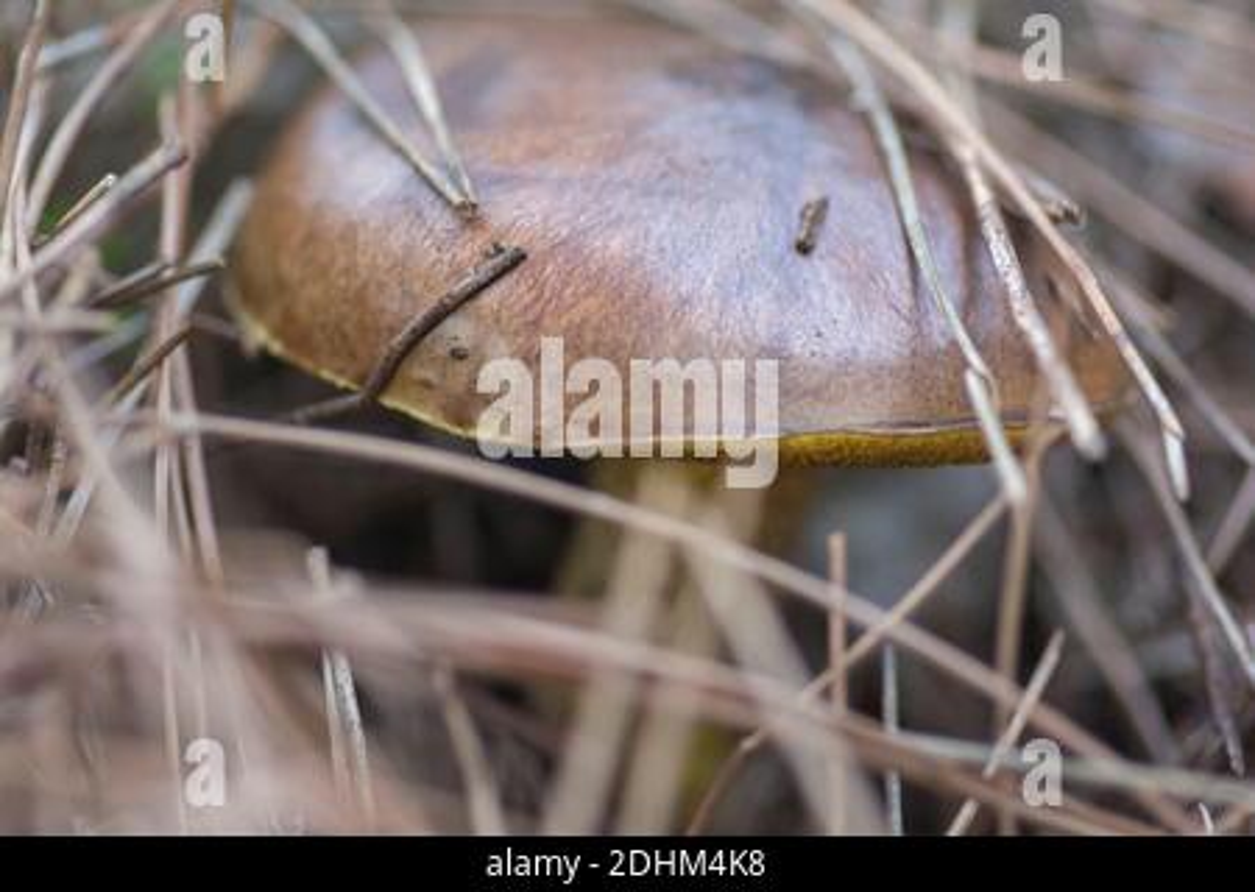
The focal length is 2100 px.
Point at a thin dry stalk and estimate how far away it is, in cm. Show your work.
Location: (927, 263)
Opposite edges: (787, 1), (1022, 497)
Size in pixels = √((1022 - 787)² + (497 - 1)²) = 549 px
True size ≈ 4.8 cm
Distance from the camera = focal length · true size / size in pixels = 2100 · 4.8 / 549 = 18.4 cm
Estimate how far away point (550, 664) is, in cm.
15.6
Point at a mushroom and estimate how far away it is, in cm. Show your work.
Location: (645, 243)
Opposite edges: (269, 177), (1114, 352)
Size in pixels = √((1114 - 269)² + (352 - 177)²) = 863 px
True size ≈ 7.1 cm
Distance from the camera = focal length · true size / size in pixels = 2100 · 7.1 / 863 = 17.3 cm
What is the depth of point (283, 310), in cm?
18.1
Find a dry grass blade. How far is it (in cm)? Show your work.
Location: (662, 531)
Opposite edges: (118, 422), (1189, 823)
Size in pixels = √((1189 - 118)² + (823 - 422)²) = 1144 px
True size ≈ 8.9 cm
Distance from the camera = focal length · true size / size in pixels = 2100 · 8.9 / 1144 = 16.3 cm
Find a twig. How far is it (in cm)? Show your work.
Location: (416, 335)
Opposite edges: (291, 422), (520, 249)
Size in pixels = √((520 - 291)² + (422 - 249)²) = 287 px
True size ≈ 2.3 cm
Distance from the camera = focal length · true size / size in pixels = 2100 · 2.3 / 287 = 16.8 cm
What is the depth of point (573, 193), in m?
0.17
